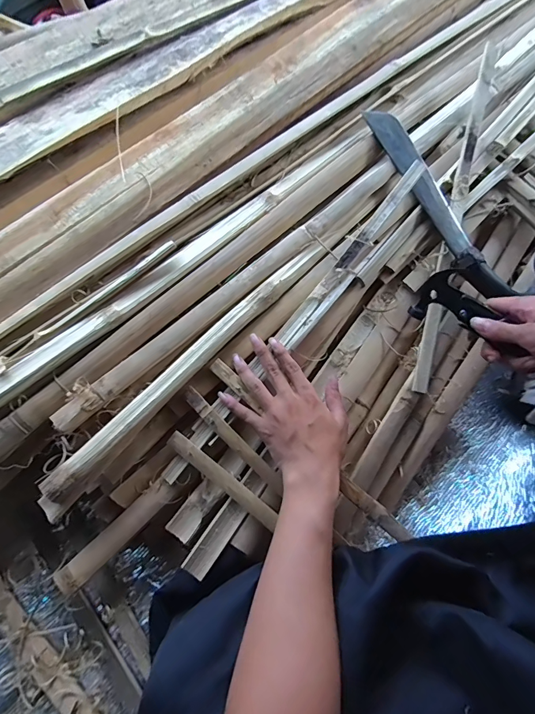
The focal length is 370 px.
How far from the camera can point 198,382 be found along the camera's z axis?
0.462 meters

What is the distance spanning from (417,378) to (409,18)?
23.40 inches

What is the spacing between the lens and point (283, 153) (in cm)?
56.2

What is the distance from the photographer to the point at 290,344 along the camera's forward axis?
1.573ft

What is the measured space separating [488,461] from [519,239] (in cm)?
33.5

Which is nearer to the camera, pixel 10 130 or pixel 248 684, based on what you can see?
pixel 248 684

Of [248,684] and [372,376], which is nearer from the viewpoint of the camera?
[248,684]

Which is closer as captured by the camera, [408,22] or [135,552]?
[135,552]

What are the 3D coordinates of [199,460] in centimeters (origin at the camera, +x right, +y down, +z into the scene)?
(-8.1, 12.3, 44.1)

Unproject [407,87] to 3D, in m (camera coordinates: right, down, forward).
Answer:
(0.220, -0.422, 0.584)

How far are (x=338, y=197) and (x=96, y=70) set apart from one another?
439 mm

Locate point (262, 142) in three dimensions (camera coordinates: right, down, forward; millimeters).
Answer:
(-8, -308, 534)

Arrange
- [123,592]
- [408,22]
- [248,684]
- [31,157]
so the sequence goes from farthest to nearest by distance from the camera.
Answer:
[408,22]
[31,157]
[123,592]
[248,684]

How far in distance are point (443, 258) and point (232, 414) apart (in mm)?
363

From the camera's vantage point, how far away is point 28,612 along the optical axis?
0.459 m

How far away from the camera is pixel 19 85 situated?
1.829ft

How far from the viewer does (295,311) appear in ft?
1.543

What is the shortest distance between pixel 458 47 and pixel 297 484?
729 mm

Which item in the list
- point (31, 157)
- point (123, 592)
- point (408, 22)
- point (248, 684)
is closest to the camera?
point (248, 684)

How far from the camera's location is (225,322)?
0.468 m

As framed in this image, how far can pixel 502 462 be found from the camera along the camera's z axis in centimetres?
51.6

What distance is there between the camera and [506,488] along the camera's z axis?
49.6 cm

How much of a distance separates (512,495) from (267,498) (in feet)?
1.065
